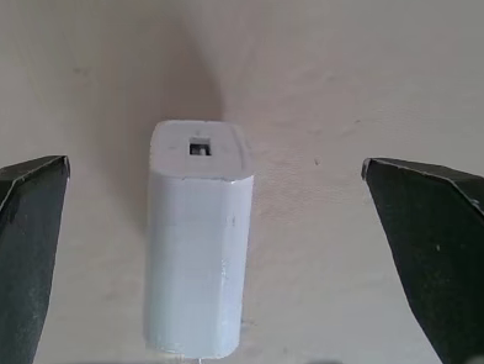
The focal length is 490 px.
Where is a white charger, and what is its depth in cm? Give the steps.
Pixel: (200, 159)
Edges: (193, 358), (203, 121)
Size in the image = sqrt((203 - 193)**2 + (358 - 121)**2) = 237 px
True size ~ 5.9 cm
Distance from the camera = focal length * true size / size in the image = 490 * 5.9 / 237 = 12.2 cm
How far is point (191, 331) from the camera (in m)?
0.114
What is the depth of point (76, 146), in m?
0.144
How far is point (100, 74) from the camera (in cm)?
13.8
